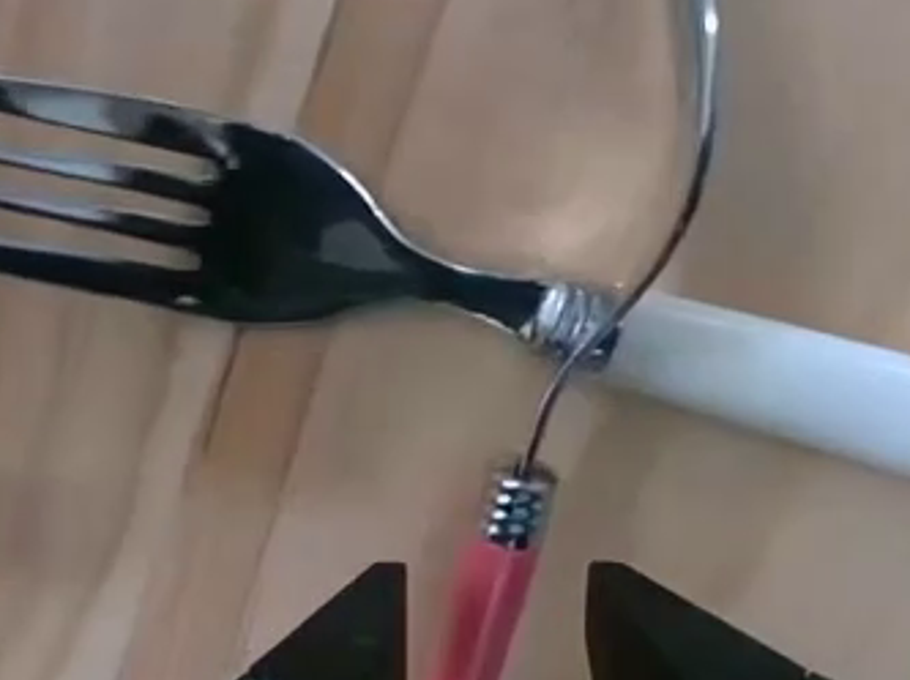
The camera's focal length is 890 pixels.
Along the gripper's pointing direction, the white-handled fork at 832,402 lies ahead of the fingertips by 27 millimetres.
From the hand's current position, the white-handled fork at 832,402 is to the right.
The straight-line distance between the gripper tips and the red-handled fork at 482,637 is 23 millimetres.
